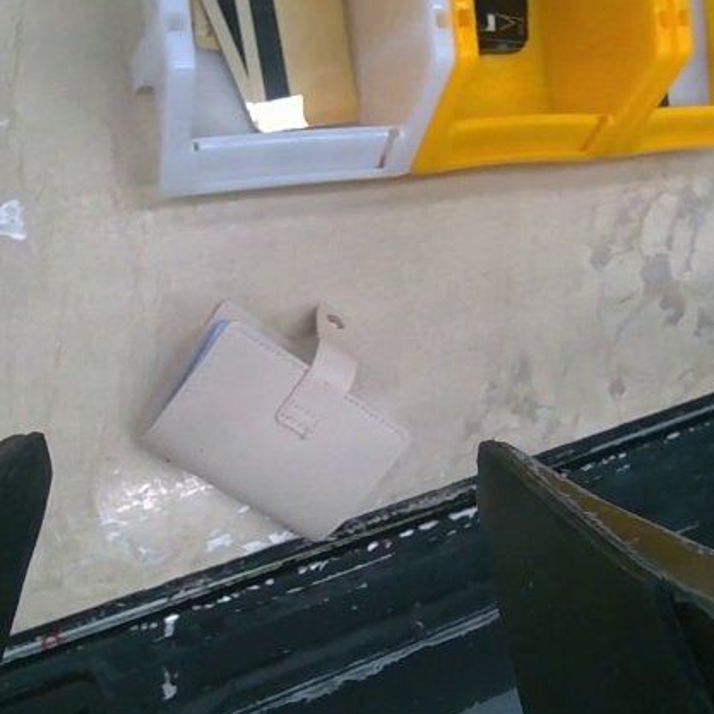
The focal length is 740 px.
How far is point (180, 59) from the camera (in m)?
0.261
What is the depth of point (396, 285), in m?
0.387
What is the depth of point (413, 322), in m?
0.392
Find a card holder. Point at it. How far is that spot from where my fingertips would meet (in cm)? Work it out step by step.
Where the fingertips would meet: pixel (259, 452), depth ≈ 14.8 cm
Card holder: pixel (264, 427), depth ≈ 32.8 cm
Forward = object depth - fingertip depth = 32.8 - 14.8 = 18.0 cm
Right of the fingertips ≈ -0.8 cm
Down from the fingertips ≈ 1.8 cm
Total distance = √(forward² + right² + down²) = √(18.0² + (-0.8)² + 1.8²) = 18.1 cm
